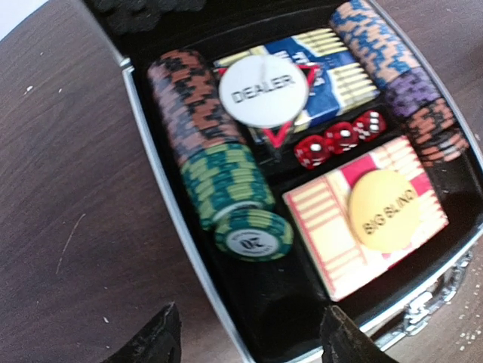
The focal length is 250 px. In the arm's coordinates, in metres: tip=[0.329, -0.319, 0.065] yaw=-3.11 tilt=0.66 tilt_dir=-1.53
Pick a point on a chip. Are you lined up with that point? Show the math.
Chip: at (250, 234)
Where the gripper would land if it went straight down: (251, 302)
Error right in the picture ≈ -0.001 m
Error up in the picture ≈ 0.037 m
Picture right, in the arm's axes = (cos(yaw), sin(yaw)) = (cos(-3.11), sin(-3.11)) = (-1.000, -0.032)
Picture up, in the arm's axes = (-sin(yaw), cos(yaw)) = (0.032, -1.000)
Move = error right × picture right + error up × picture up = -0.001 × (-1.000, -0.032) + 0.037 × (0.032, -1.000) = (0.002, -0.037) m
Target = tip + move = (0.329, -0.319) + (0.002, -0.037) = (0.331, -0.356) m
Length of the move = √(0.002² + (-0.037)²) = 0.037 m
Lined up (within 0.02 m)? 0.037 ≥ 0.02, so no
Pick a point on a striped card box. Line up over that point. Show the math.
Striped card box: at (346, 264)
Where the gripper would land if it went straight down: (251, 302)
Error right in the picture ≈ 0.051 m
Error up in the picture ≈ 0.020 m
Picture right, in the arm's axes = (cos(yaw), sin(yaw)) = (cos(-3.11), sin(-3.11)) = (-1.000, -0.032)
Picture up, in the arm's axes = (-sin(yaw), cos(yaw)) = (0.032, -1.000)
Move = error right × picture right + error up × picture up = 0.051 × (-1.000, -0.032) + 0.020 × (0.032, -1.000) = (-0.050, -0.022) m
Target = tip + move = (0.329, -0.319) + (-0.050, -0.022) = (0.279, -0.341) m
Length of the move = √((-0.050)² + (-0.022)²) = 0.055 m
Lined up before the move (within 0.02 m)? 0.055 ≥ 0.02, so no
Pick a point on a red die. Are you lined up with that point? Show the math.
Red die: at (311, 151)
Where the gripper would land if it went straight down: (251, 302)
Error right in the picture ≈ 0.034 m
Error up in the picture ≈ 0.085 m
Picture right, in the arm's axes = (cos(yaw), sin(yaw)) = (cos(-3.11), sin(-3.11)) = (-1.000, -0.032)
Picture up, in the arm's axes = (-sin(yaw), cos(yaw)) = (0.032, -1.000)
Move = error right × picture right + error up × picture up = 0.034 × (-1.000, -0.032) + 0.085 × (0.032, -1.000) = (-0.031, -0.086) m
Target = tip + move = (0.329, -0.319) + (-0.031, -0.086) = (0.298, -0.405) m
Length of the move = √((-0.031)² + (-0.086)²) = 0.091 m
Lined up (within 0.02 m)? 0.091 ≥ 0.02, so no
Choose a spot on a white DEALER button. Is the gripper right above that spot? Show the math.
White DEALER button: at (264, 88)
Where the gripper would land if it went straight down: (251, 302)
Error right in the picture ≈ 0.007 m
Error up in the picture ≈ 0.113 m
Picture right, in the arm's axes = (cos(yaw), sin(yaw)) = (cos(-3.11), sin(-3.11)) = (-1.000, -0.032)
Picture up, in the arm's axes = (-sin(yaw), cos(yaw)) = (0.032, -1.000)
Move = error right × picture right + error up × picture up = 0.007 × (-1.000, -0.032) + 0.113 × (0.032, -1.000) = (-0.003, -0.113) m
Target = tip + move = (0.329, -0.319) + (-0.003, -0.113) = (0.326, -0.432) m
Length of the move = √((-0.003)² + (-0.113)²) = 0.113 m
Lined up (within 0.02 m)? 0.113 ≥ 0.02, so no
